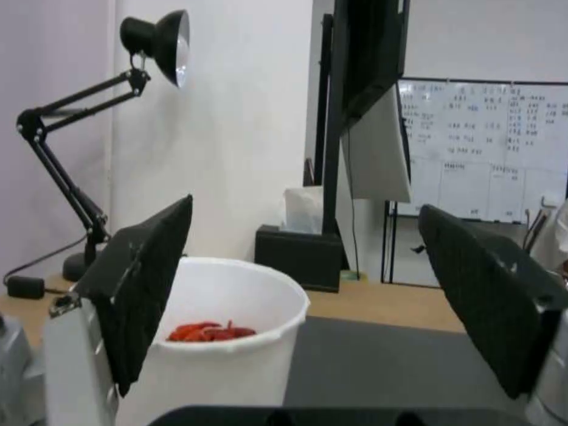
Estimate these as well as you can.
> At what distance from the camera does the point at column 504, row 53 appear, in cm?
267.9 centimetres from the camera.
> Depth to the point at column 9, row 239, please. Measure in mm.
It's about 805 millimetres away.
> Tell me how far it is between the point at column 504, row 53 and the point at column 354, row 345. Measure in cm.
Somewhere around 318.0 centimetres.
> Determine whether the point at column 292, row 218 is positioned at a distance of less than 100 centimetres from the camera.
Yep
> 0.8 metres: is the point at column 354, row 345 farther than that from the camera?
Nope
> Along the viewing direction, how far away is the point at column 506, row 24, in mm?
Its depth is about 2668 millimetres.
